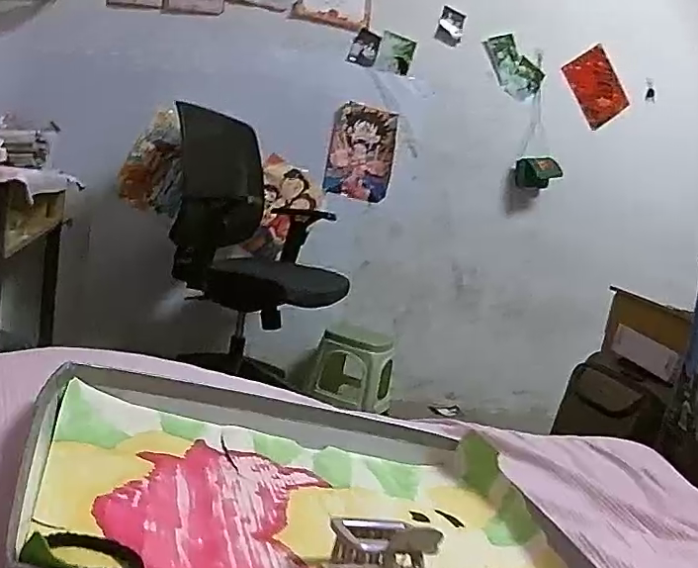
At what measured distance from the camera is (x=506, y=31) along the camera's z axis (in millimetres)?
2436

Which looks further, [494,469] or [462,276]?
[462,276]

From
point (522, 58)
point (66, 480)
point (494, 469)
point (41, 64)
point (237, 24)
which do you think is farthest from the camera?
point (522, 58)

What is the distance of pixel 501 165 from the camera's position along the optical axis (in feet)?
8.24

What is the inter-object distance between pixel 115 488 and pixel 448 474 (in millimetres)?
299

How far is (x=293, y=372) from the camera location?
227.5 centimetres

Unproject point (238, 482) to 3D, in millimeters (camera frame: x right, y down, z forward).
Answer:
(-70, 128, 373)

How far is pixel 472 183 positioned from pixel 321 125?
659mm

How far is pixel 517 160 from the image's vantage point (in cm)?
253.3

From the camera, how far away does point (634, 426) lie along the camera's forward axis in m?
1.49

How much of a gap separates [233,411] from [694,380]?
4.514ft

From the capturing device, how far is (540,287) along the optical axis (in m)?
2.67

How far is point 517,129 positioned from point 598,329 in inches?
40.07

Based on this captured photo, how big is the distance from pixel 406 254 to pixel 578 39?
1.39 meters

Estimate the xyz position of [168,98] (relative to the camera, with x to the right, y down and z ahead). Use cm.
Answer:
(-59.2, -68.2, 204.0)

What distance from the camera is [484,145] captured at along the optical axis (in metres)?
2.47

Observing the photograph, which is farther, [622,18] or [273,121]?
[622,18]

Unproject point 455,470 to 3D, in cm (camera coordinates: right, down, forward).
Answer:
(9.7, 15.6, 51.1)

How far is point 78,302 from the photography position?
6.639ft

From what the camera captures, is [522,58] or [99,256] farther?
[522,58]

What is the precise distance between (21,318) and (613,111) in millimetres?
2729

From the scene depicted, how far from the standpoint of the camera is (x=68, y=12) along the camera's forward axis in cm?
186.6

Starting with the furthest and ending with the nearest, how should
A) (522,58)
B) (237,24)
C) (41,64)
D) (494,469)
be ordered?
(522,58) → (237,24) → (41,64) → (494,469)
